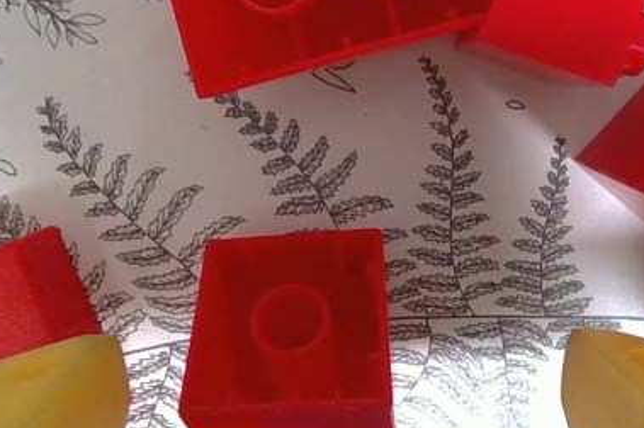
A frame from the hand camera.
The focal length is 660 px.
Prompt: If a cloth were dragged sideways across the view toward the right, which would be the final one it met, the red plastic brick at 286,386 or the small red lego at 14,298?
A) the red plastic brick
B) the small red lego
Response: A)

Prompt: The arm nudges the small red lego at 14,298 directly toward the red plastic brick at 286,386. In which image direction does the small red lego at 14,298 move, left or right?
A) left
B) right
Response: B)

